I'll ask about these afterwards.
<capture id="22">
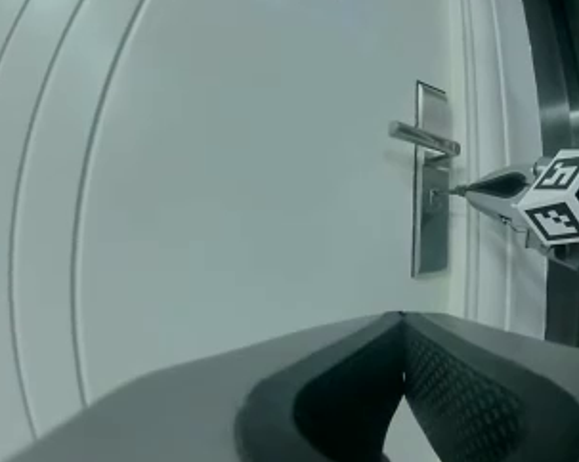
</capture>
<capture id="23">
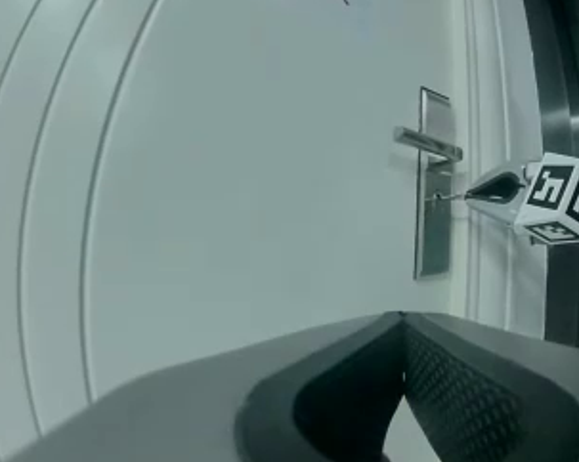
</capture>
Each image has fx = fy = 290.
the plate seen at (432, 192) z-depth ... 42 centimetres
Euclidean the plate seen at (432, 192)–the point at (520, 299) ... 30 centimetres
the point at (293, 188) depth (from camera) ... 37 centimetres
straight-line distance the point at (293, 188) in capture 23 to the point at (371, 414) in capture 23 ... 31 centimetres
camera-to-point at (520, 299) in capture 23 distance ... 45 centimetres
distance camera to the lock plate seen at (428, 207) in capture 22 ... 41 centimetres
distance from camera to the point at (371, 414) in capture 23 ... 9 centimetres
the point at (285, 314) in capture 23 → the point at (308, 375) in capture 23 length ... 31 centimetres
